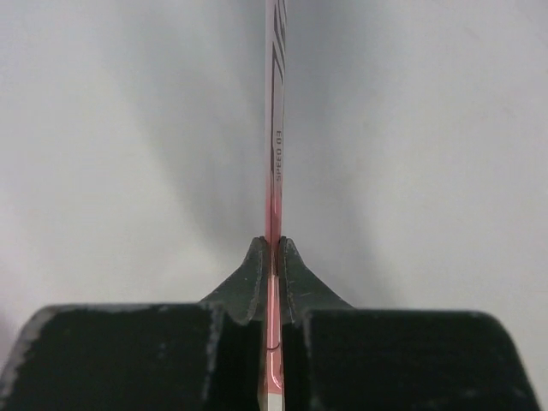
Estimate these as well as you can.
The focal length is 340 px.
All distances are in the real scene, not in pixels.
The point at x=383, y=51 and the point at x=112, y=388: distance? No need to be exact. Tell me briefly. They're about 17 centimeters apart.
From the camera's point of view, is the point at x=160, y=288 or the point at x=416, y=170 farther away? Tell me briefly. The more distant is the point at x=160, y=288.
Determine whether the point at x=333, y=40 is positioned at a distance of less than 10 centimeters from the camera. True or false? False.
I'd like the distance from the camera to the point at x=503, y=284. No need to be exact. Tell me briefly. The camera is 17 centimeters from the point at x=503, y=284.
Of the point at x=112, y=388 and the point at x=383, y=51, is the latter farther from the camera? True or false? True.
